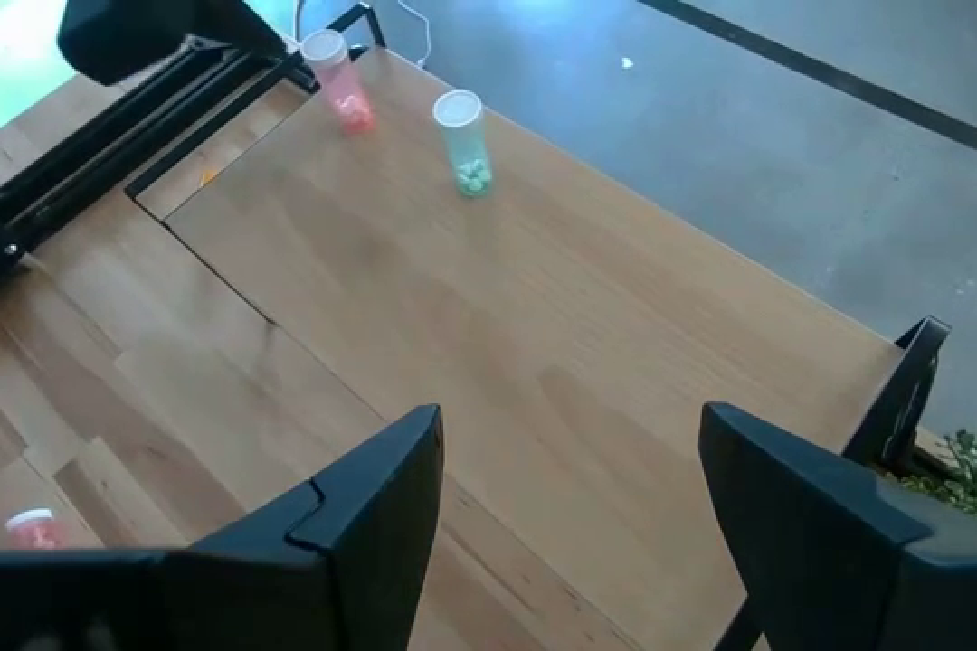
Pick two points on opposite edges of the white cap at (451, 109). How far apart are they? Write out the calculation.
True span ~ 2.6 cm
Edge pixels: (433, 109), (482, 109)
Span in pixels = 482 - 433 = 49 px
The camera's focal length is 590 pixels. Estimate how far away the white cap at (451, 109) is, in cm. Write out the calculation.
Depth = focal length * true span / span in pixels = 590 * 2.6 / 49 = 31.3 cm
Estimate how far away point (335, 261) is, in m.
0.36
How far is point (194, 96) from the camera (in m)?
0.62
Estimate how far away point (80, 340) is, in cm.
52.1
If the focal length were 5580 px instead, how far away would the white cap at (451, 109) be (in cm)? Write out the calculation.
Depth = focal length * true span / span in pixels = 5580 * 2.6 / 49 = 296.1 cm
